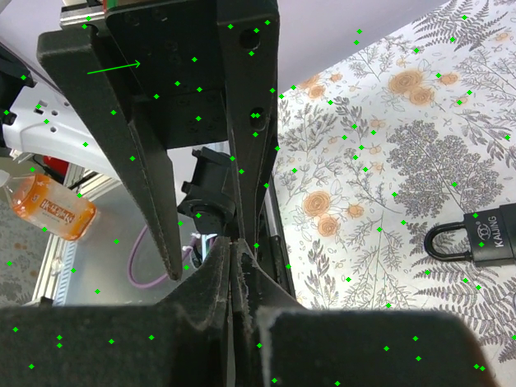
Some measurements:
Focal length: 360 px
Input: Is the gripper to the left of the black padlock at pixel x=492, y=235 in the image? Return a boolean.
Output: true
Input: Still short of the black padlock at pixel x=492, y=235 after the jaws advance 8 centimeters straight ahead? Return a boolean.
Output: true
